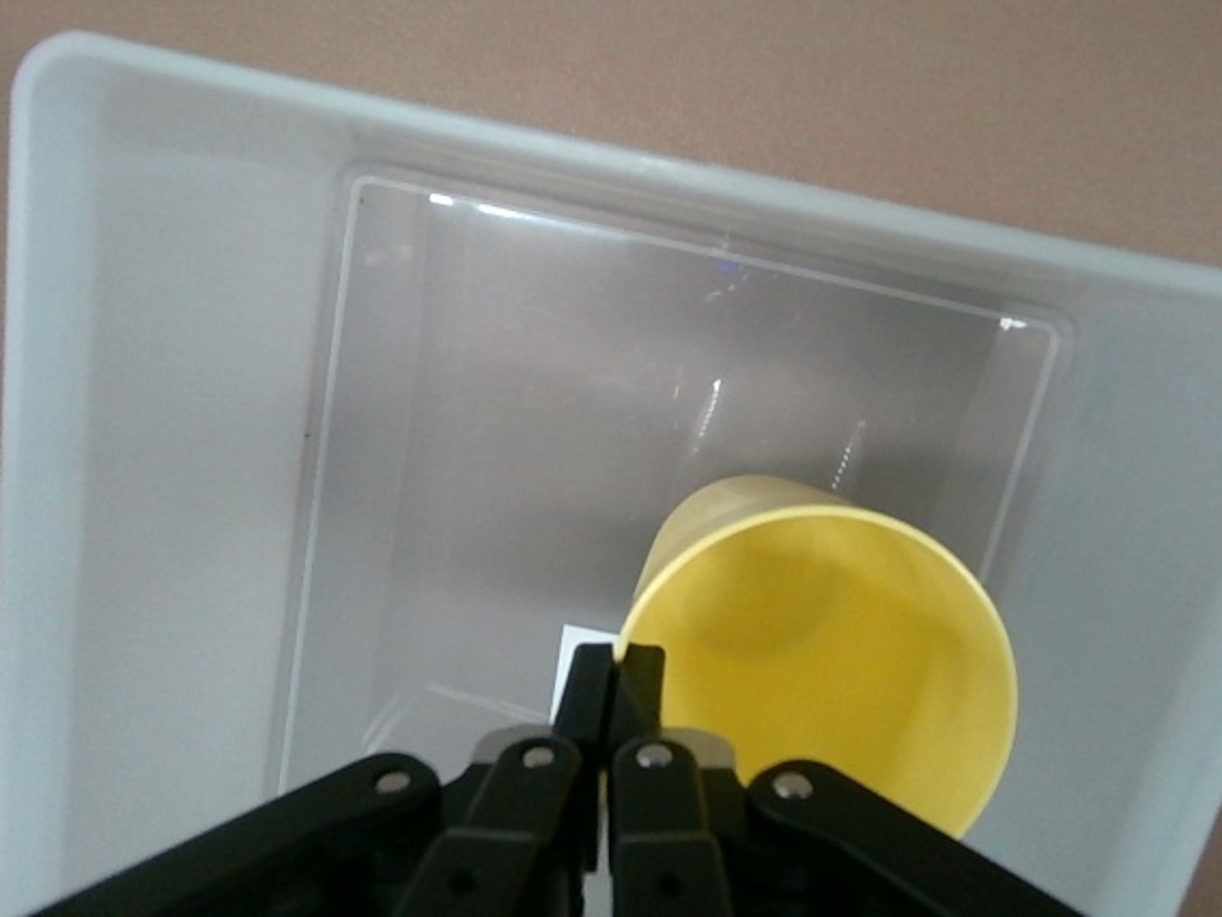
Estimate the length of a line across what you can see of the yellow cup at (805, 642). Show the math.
Real span ~ 7.4 cm
Endpoints: (640, 580), (1016, 723)
Apparent span = sqrt((1016 - 640)**2 + (723 - 580)**2) = 402 px
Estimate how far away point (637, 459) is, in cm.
25.4
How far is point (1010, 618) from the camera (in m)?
0.249
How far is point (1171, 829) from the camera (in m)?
0.156
